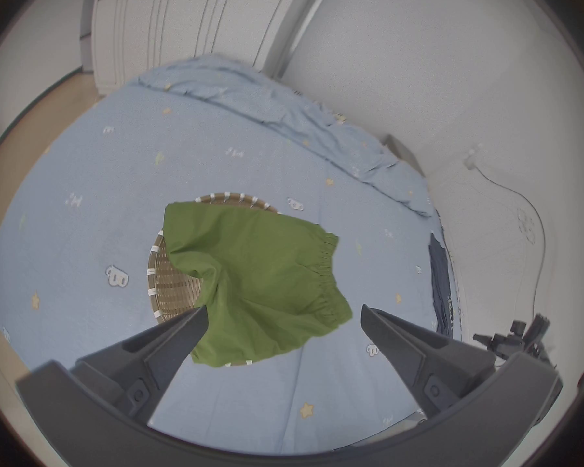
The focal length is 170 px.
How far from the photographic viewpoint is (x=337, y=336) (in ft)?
1.150

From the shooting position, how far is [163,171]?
12.71 inches

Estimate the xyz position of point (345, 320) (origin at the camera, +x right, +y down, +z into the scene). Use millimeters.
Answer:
(85, 137, 245)

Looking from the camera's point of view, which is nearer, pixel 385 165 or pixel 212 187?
pixel 212 187

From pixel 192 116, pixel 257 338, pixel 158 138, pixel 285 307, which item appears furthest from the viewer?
pixel 192 116

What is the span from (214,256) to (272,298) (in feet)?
0.348

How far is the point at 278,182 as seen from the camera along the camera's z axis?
45.9cm

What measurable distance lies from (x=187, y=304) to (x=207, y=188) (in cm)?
25.5

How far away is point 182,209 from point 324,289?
246 millimetres

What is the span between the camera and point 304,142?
23.22 inches

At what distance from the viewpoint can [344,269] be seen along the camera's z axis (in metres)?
0.438

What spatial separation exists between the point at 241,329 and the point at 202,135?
0.508 meters

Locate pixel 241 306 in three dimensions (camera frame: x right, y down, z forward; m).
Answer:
(-0.066, 0.098, 0.209)

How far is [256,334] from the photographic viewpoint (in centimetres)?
20.1

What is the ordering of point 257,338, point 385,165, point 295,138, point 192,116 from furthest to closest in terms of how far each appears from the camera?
1. point 385,165
2. point 295,138
3. point 192,116
4. point 257,338

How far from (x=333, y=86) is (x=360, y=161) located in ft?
3.422

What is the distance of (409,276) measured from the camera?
22.37 inches

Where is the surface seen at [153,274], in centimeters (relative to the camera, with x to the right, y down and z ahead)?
(-18.1, 5.5, 17.8)

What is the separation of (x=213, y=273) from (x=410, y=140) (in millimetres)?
2019

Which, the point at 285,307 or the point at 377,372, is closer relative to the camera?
the point at 285,307

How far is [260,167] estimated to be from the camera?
17.88 inches

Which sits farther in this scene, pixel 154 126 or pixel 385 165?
pixel 385 165

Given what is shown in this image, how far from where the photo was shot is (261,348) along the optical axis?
0.198 metres
